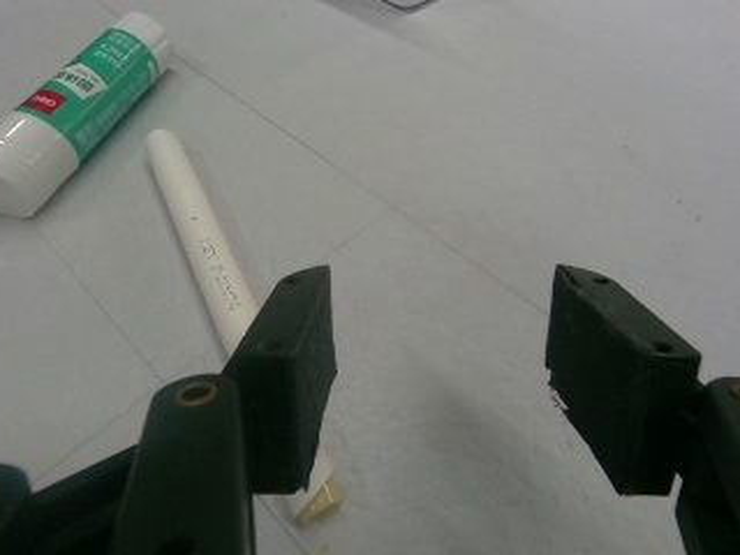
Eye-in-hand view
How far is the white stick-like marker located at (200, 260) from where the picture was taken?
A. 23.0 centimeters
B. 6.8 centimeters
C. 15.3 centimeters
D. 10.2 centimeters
C. 15.3 centimeters
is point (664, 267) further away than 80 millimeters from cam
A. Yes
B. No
A. Yes
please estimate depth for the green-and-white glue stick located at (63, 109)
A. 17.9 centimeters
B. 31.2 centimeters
A. 17.9 centimeters
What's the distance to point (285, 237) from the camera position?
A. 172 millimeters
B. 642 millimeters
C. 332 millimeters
A. 172 millimeters
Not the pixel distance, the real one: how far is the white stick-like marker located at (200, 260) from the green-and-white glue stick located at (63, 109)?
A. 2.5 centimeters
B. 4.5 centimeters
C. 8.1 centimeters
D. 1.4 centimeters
C. 8.1 centimeters
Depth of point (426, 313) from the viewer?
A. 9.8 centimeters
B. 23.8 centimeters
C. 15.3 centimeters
C. 15.3 centimeters
